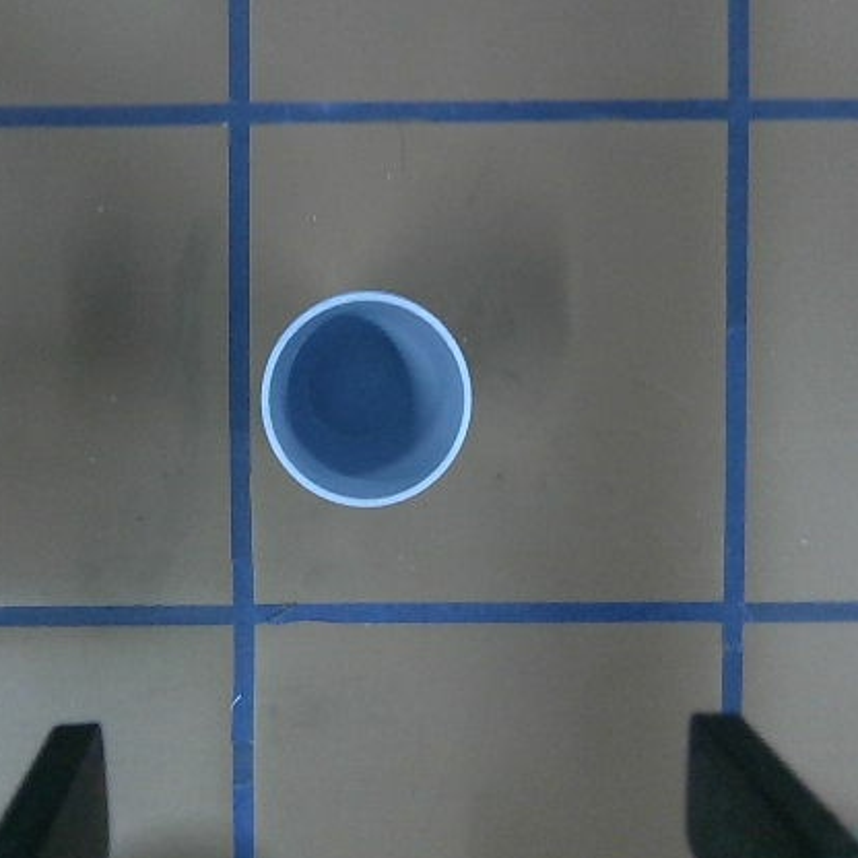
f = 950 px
Find: distance between gripper tips and the blue cup at 368,382. (Unit: meters) -> 0.301 metres away.
